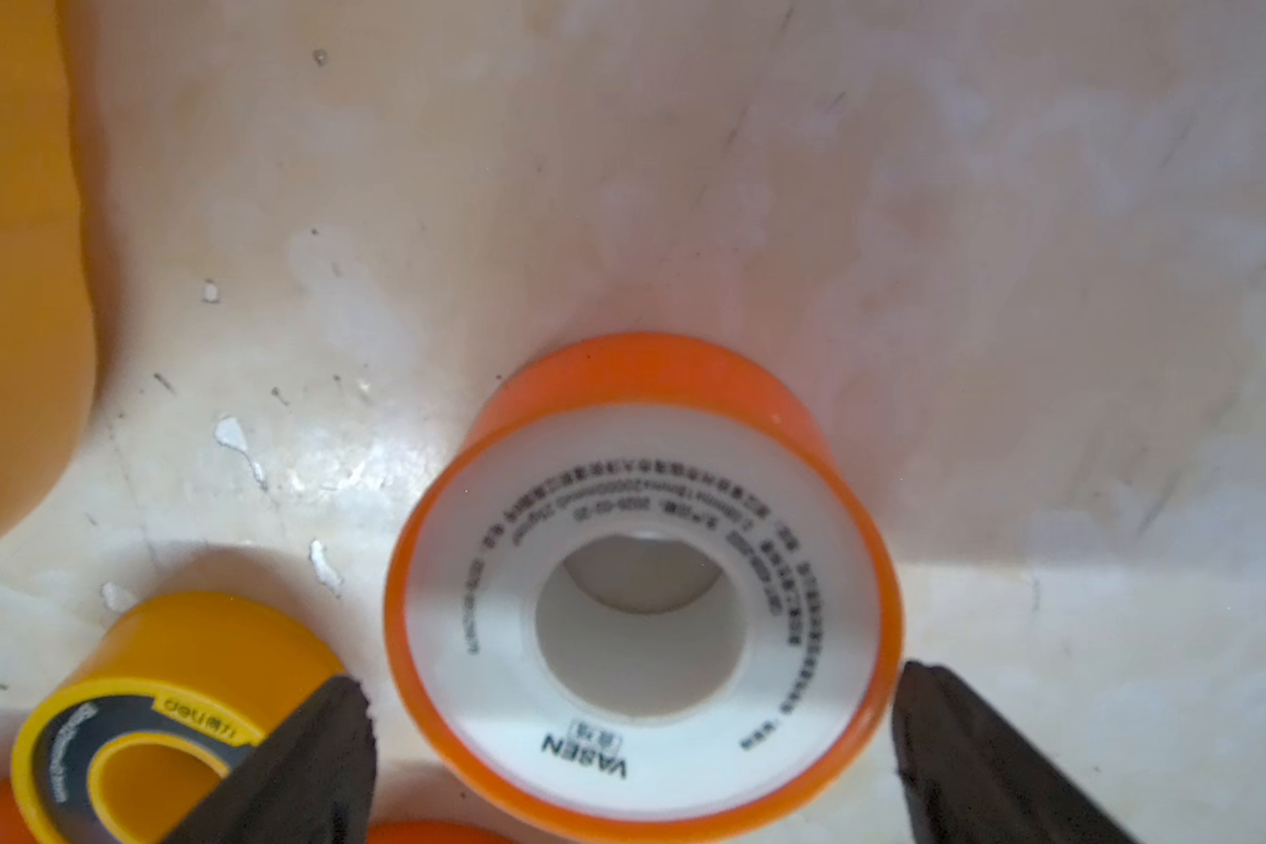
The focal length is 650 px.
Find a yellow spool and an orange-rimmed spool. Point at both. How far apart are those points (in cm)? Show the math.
Yellow spool: pixel (205, 666), depth ≈ 11.1 cm
Orange-rimmed spool: pixel (590, 666), depth ≈ 10.7 cm
Difference in the image plane ≈ 6.7 cm
Depth difference = 11.1 - 10.7 = 0.4 cm
Straight-line distance = √(difference in the image plane² + depth difference²) = √(6.7² + 0.4²) = 6.7 cm
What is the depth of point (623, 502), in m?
0.09
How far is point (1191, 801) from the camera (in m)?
0.13
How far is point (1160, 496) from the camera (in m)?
0.11
